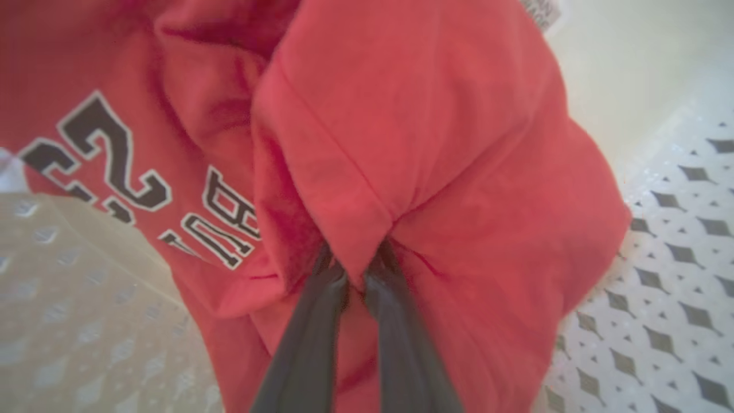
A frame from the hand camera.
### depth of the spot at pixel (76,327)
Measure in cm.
Estimated at 9.9 cm.

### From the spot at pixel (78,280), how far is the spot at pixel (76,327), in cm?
1.8 cm

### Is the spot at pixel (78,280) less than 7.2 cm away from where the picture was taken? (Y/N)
N.

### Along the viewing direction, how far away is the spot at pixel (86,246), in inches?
That's 4.2 in.

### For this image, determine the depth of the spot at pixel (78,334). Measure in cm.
I'd say 9.9 cm.

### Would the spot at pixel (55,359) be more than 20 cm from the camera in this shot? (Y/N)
N.

